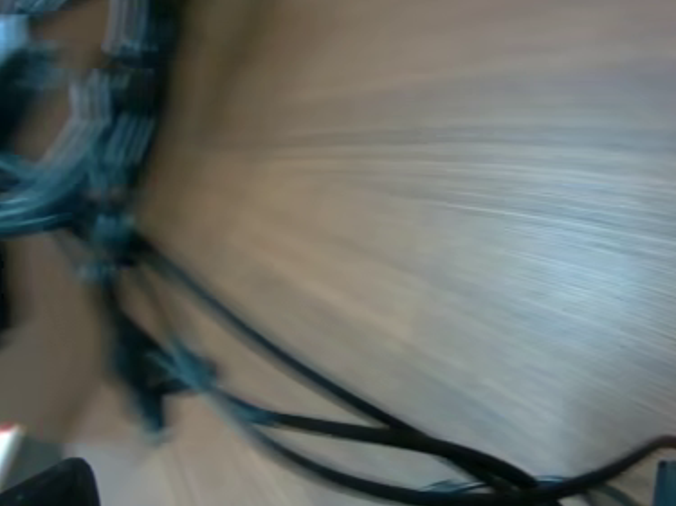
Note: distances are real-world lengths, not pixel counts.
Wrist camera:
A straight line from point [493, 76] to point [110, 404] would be 706mm long.
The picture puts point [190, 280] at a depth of 760mm.
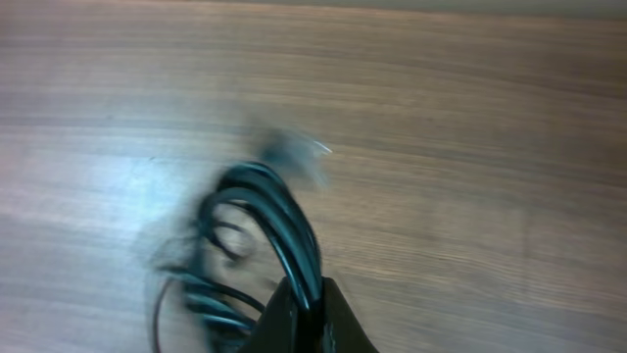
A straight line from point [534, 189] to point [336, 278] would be 246mm long.
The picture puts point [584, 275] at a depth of 323mm.
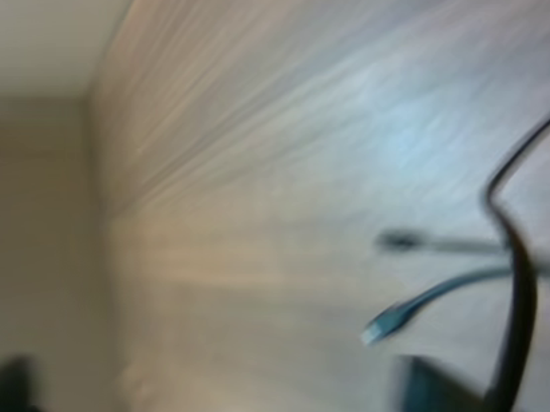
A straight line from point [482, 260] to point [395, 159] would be 69mm long.
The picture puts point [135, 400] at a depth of 787mm.
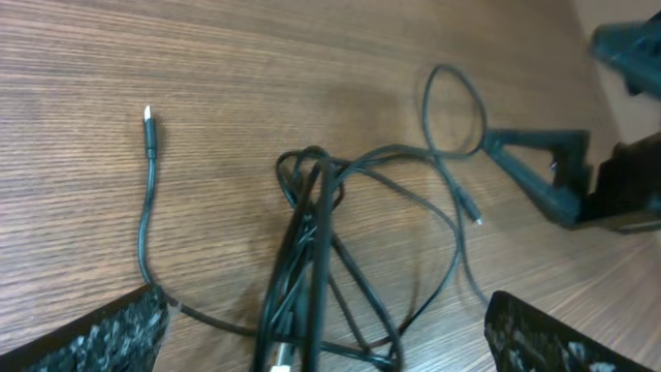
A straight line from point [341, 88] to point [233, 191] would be 121mm long.
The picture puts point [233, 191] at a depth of 197mm.
